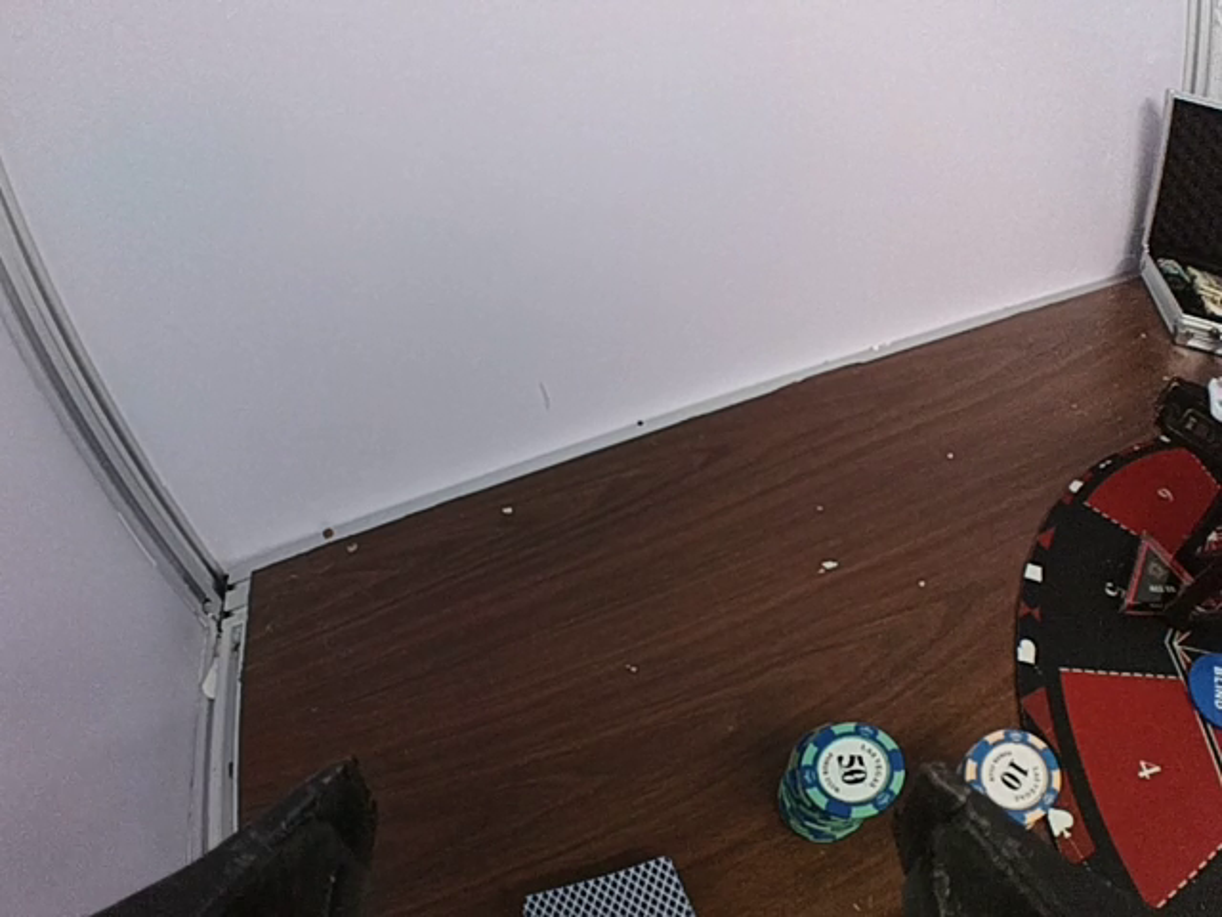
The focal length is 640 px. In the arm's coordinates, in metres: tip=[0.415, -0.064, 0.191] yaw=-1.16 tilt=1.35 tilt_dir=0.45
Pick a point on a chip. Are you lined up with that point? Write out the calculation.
Chip: pixel (1012, 765)
Where the gripper would land if lowered vertically: below the picture
Offset right in the picture ~ 0.125 m
Offset up in the picture ~ 0.050 m
Picture right, in the arm's axes = (cos(yaw), sin(yaw)) = (cos(-1.16), sin(-1.16)) = (0.399, -0.917)
Picture up, in the arm's axes = (-sin(yaw), cos(yaw)) = (0.917, 0.399)
Move = offset right * picture right + offset up * picture up = 0.125 * (0.399, -0.917) + 0.050 * (0.917, 0.399) = (0.096, -0.095) m
Target = tip + move = (0.415, -0.064) + (0.096, -0.095) = (0.511, -0.159) m
Distance to move = sqrt(0.096**2 + (-0.095)**2) = 0.135 m
Lined up (within 0.02 m)? 0.135 >= 0.02, so no
